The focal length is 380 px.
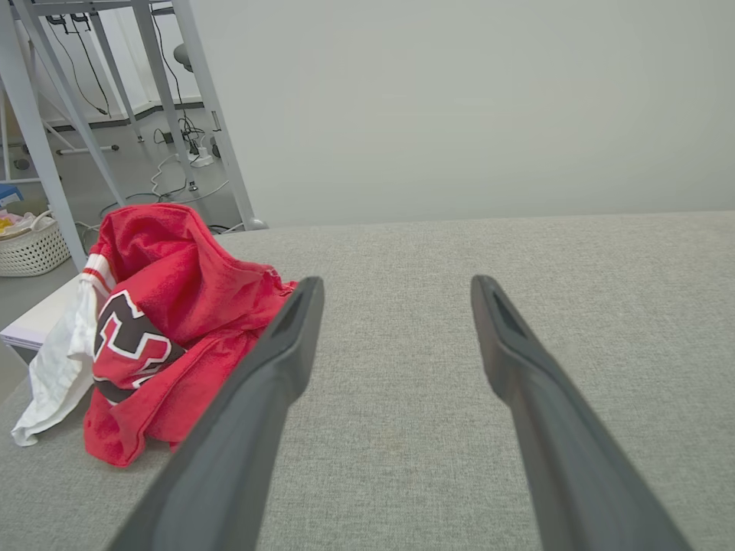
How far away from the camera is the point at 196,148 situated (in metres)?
1.969

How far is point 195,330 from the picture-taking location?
247 mm

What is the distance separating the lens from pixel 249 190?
73.2 centimetres

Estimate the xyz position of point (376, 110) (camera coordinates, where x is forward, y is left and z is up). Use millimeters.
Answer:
(608, -15, 274)

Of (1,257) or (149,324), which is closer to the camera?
(149,324)

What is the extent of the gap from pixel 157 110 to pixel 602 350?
3211mm

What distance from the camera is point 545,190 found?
659 mm

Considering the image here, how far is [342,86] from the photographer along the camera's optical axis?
1.934 feet

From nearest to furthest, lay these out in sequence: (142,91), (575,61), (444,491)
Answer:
(444,491) < (575,61) < (142,91)

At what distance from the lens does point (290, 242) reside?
456 millimetres

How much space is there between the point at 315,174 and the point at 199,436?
2.189ft

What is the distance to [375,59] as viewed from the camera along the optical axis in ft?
1.835

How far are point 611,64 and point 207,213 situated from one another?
1310 mm

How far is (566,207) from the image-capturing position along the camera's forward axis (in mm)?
673

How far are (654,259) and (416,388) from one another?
0.908 feet

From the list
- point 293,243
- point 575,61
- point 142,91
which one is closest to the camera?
point 293,243

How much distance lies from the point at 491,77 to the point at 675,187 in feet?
1.289

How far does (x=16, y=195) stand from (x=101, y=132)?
153.3cm

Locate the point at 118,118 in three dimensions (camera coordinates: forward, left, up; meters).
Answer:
(2.516, 1.695, 1.072)

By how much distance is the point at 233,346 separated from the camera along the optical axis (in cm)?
26.3

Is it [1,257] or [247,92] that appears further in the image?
[1,257]

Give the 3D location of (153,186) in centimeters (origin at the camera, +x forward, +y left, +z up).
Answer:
(167.9, 95.8, 40.1)

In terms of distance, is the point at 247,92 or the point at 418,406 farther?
the point at 247,92
